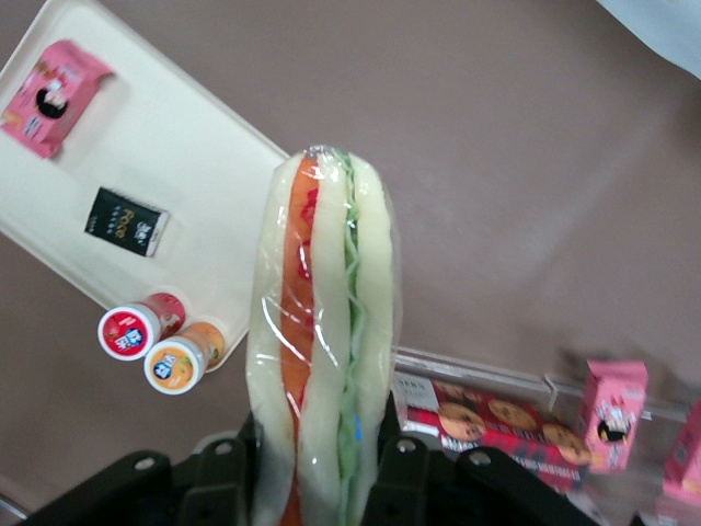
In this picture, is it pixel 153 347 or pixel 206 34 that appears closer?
pixel 153 347

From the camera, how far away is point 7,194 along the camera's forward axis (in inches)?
18.82

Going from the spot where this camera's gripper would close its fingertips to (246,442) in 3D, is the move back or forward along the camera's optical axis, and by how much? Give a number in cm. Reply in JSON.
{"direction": "back", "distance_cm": 3.7}

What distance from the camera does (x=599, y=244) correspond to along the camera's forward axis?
47.3 cm

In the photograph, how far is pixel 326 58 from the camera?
45.5 centimetres

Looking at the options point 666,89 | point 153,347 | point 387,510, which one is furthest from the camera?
point 666,89

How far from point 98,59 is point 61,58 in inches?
1.36

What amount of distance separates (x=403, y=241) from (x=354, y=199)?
31.9 cm

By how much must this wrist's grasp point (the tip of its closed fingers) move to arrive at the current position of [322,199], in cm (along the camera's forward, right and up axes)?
(0.7, -0.3, 7.8)

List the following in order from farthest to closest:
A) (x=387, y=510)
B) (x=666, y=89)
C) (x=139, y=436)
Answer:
1. (x=139, y=436)
2. (x=666, y=89)
3. (x=387, y=510)

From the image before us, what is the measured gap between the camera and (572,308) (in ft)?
1.581

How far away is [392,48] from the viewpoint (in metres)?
0.453

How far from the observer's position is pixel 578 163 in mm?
463

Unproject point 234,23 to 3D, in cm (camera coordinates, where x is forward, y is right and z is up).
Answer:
(45.2, -13.0, 26.0)

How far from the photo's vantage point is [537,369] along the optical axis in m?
0.490

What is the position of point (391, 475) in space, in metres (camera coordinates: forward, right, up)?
(0.095, 0.008, -0.048)

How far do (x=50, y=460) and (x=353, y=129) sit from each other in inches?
21.38

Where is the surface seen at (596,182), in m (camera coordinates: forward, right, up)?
(0.465, 0.268, 0.090)

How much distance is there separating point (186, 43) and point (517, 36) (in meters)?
0.358

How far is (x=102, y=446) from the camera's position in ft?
1.682

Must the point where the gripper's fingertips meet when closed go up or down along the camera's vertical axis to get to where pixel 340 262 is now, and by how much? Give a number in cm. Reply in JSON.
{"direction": "up", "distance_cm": 5.4}

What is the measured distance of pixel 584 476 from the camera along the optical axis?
38.6 cm

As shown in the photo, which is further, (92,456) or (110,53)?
(92,456)

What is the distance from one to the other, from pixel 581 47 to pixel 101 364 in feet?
2.140

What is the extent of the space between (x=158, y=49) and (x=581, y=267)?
52.9cm

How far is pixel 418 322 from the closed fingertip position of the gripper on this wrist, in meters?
0.343

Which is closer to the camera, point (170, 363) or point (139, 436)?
point (170, 363)
